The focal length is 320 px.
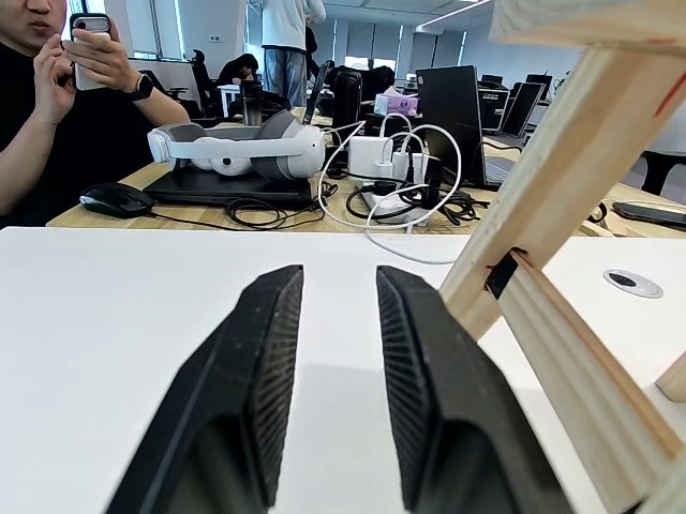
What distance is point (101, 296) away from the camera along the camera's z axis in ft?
1.023

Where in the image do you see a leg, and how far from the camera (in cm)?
(557,161), 12.0 cm

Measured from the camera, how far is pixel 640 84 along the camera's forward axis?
0.101 metres

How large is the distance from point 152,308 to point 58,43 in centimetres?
60.6

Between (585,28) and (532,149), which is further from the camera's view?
(532,149)

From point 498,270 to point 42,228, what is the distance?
21.83 inches

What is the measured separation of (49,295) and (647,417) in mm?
422

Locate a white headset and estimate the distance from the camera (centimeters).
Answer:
[230,149], 54.5 centimeters

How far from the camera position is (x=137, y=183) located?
607mm

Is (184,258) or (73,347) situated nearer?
(73,347)

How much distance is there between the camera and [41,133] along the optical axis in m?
0.572

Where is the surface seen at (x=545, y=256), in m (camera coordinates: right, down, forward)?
(0.089, -0.004, 0.143)

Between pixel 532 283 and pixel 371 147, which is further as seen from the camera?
pixel 371 147

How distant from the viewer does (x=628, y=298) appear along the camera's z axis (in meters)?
0.369

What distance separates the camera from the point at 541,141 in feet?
0.400

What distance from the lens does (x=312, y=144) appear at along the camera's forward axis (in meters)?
0.550

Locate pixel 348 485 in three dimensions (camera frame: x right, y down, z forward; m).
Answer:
(0.004, 0.121, 0.178)

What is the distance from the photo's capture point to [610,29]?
0.273ft

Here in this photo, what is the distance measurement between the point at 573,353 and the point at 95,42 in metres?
0.804
